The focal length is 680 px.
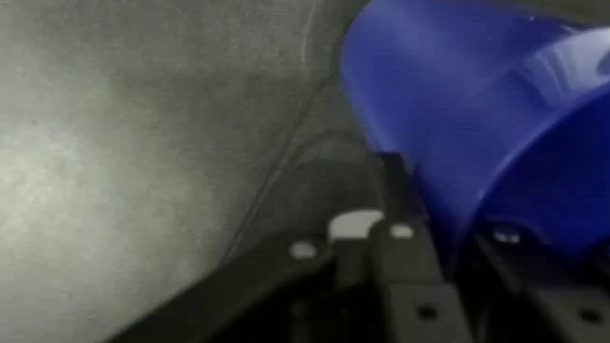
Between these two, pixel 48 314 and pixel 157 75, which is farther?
pixel 48 314

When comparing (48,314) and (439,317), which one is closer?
(439,317)

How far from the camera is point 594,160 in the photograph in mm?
201

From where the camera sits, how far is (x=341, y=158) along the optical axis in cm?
31.8

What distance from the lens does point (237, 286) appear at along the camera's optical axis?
110mm

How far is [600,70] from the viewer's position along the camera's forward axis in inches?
5.17

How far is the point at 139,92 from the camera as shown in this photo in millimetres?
288

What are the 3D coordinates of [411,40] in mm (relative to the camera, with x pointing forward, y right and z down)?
(199, 31, -39)

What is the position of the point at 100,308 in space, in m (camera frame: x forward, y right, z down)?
(0.321, -0.095, 0.063)

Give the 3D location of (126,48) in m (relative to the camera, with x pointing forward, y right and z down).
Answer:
(0.280, -0.074, -0.051)

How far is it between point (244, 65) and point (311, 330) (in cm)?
18.8

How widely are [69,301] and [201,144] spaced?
96mm

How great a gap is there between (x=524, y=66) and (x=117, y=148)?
19.8cm

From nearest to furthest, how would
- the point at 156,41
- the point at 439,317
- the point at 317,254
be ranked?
the point at 439,317 < the point at 317,254 < the point at 156,41

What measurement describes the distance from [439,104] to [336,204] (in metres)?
0.17

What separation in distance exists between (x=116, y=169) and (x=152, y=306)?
7.1 centimetres

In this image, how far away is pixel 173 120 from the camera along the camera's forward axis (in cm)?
29.6

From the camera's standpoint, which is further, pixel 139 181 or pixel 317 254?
pixel 139 181

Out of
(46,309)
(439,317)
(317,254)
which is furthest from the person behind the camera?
(46,309)

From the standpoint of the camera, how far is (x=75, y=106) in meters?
0.28

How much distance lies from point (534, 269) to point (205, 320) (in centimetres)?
5.5

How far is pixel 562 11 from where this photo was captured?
12.38 inches

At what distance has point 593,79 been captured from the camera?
5.11 inches
